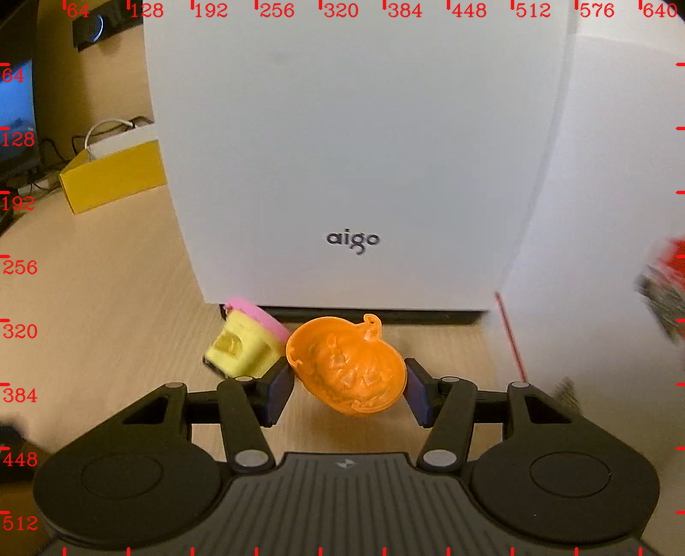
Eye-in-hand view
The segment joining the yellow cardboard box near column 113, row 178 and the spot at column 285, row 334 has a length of 0.42 m.
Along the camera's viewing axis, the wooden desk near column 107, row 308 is 0.23 m out.
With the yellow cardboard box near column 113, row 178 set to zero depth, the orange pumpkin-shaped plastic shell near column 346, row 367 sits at -0.23 m.
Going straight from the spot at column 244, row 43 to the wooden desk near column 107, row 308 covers 0.25 m.
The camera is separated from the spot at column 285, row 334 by 0.18 m.
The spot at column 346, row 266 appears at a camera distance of 0.18 m.
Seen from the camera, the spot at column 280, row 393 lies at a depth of 0.11 m.
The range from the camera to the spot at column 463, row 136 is 0.13 m.
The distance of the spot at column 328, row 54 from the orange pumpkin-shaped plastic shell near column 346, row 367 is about 0.13 m.
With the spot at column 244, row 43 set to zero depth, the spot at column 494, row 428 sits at 0.06 m.
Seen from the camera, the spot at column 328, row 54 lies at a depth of 0.11 m.
